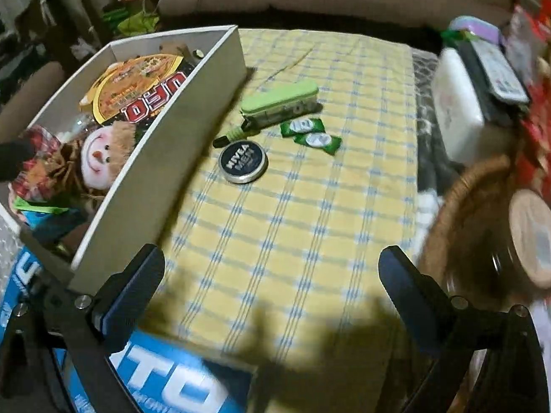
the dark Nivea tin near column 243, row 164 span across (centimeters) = 5.6
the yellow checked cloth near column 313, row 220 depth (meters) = 0.269
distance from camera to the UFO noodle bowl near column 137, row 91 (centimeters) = 31.6
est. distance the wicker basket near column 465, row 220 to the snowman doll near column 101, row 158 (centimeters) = 38.1
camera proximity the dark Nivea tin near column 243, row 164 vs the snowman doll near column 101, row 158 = snowman doll
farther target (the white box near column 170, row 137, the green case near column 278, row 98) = green case
